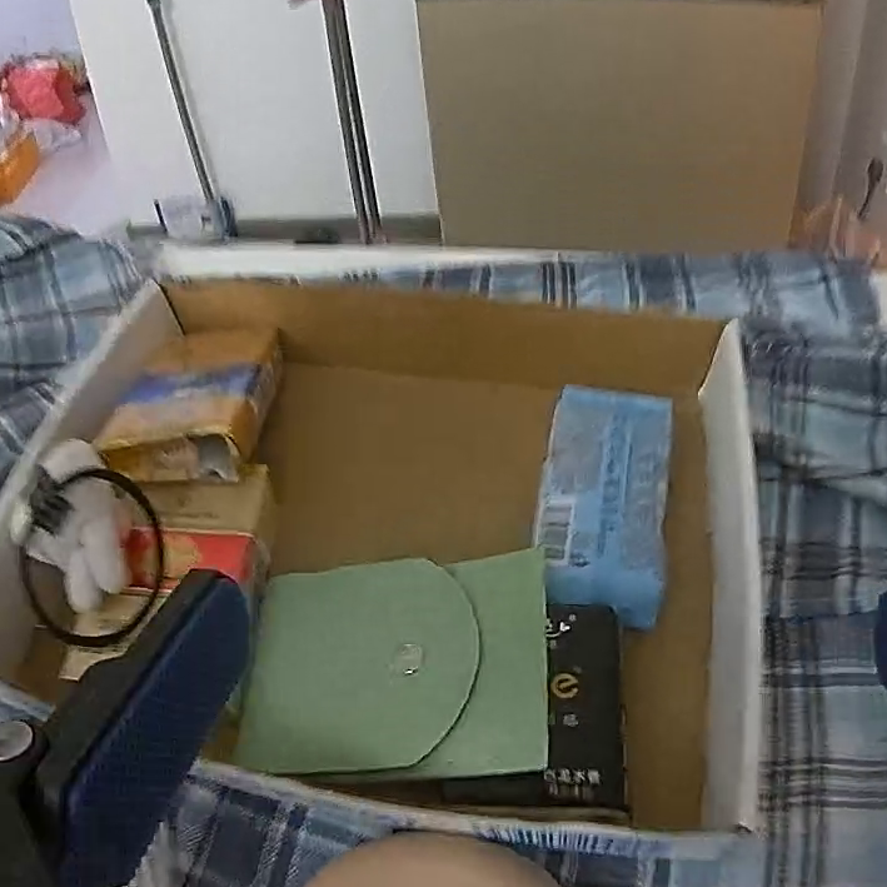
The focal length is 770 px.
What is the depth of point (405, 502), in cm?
26.8
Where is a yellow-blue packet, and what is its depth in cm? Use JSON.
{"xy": [197, 400], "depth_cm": 25.2}
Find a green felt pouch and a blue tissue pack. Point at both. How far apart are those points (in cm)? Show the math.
Green felt pouch: at (384, 676), depth ~ 19.8 cm
Blue tissue pack: at (606, 501), depth ~ 23.8 cm
Offset in the image plane ~ 7.7 cm
Depth offset = 23.8 - 19.8 = 4.0 cm
Straight-line distance = sqrt(offset in the image plane**2 + depth offset**2) = sqrt(7.7**2 + 4.0**2) = 8.7 cm
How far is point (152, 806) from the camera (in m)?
0.070
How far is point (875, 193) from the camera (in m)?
1.356
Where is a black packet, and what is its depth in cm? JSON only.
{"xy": [584, 713], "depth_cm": 19.1}
